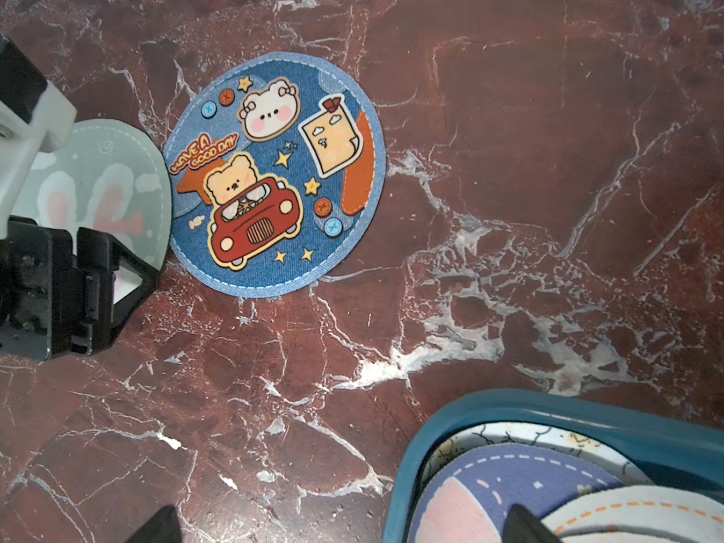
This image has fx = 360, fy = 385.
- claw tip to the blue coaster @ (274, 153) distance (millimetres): 252
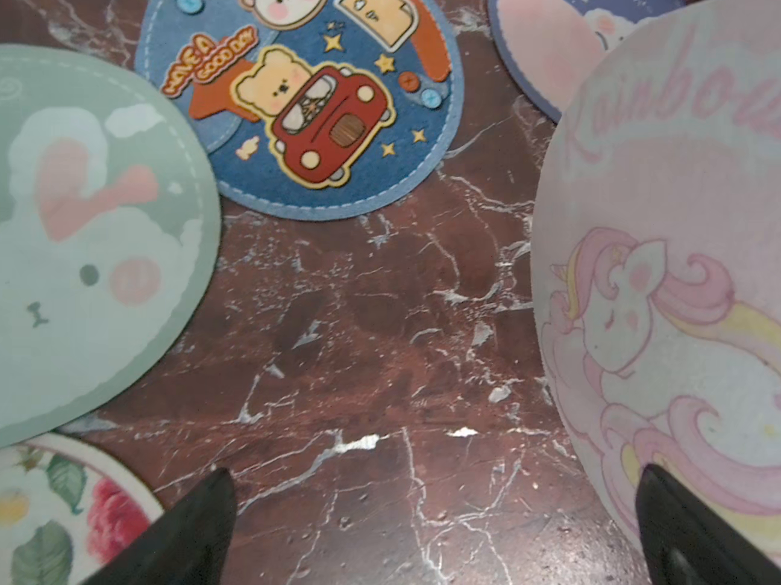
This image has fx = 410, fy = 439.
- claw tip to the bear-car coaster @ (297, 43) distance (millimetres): 234
